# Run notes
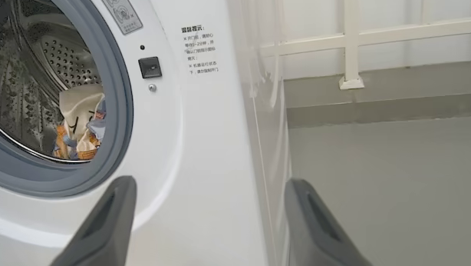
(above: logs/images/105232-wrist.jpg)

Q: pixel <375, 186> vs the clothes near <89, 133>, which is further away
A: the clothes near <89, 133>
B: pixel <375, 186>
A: B: pixel <375, 186>
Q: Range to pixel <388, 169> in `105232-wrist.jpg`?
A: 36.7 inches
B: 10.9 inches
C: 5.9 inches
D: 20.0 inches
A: A: 36.7 inches
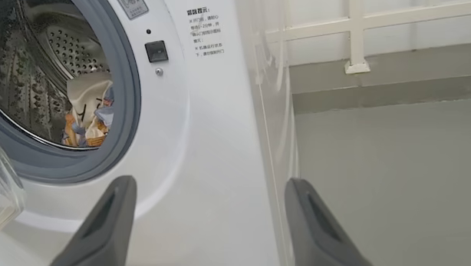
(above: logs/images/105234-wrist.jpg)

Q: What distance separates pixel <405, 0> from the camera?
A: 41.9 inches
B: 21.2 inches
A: A: 41.9 inches
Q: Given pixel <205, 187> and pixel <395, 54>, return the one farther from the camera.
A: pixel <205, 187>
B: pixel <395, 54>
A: B: pixel <395, 54>
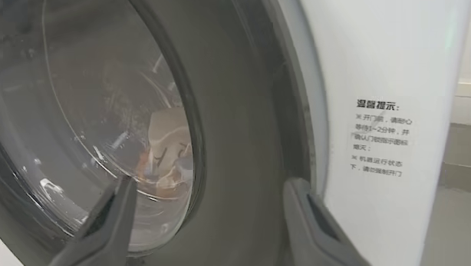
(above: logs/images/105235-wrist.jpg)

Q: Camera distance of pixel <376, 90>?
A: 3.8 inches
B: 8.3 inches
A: B: 8.3 inches
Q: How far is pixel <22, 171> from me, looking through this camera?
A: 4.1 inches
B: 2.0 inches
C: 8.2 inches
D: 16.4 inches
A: D: 16.4 inches
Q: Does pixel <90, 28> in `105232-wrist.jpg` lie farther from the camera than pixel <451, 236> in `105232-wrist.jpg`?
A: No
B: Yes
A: A: No
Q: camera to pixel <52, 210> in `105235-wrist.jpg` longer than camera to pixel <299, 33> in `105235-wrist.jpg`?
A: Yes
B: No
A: A: Yes
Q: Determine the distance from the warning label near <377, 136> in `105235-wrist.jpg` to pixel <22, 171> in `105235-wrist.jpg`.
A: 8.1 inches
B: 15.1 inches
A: B: 15.1 inches
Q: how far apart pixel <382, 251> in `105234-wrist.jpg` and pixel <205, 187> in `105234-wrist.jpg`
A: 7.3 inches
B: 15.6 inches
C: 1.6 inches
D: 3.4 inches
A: B: 15.6 inches
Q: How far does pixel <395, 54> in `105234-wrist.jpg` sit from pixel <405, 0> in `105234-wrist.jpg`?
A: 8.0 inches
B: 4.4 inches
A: A: 8.0 inches
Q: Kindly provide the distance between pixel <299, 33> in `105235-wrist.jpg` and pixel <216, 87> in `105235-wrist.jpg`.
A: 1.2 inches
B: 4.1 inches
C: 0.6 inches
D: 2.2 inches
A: D: 2.2 inches
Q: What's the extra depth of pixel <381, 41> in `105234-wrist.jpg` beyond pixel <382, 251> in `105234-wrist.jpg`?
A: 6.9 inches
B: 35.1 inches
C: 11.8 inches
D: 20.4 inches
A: D: 20.4 inches
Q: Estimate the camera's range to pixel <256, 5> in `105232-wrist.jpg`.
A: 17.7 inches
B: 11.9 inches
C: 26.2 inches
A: A: 17.7 inches
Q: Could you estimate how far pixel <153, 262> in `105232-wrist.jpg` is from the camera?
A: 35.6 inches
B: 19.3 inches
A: B: 19.3 inches
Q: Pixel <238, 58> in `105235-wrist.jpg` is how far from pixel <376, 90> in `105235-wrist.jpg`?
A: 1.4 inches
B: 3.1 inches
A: B: 3.1 inches
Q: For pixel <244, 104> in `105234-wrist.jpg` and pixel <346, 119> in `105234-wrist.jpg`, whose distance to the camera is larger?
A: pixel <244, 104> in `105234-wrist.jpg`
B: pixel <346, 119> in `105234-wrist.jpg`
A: B: pixel <346, 119> in `105234-wrist.jpg`
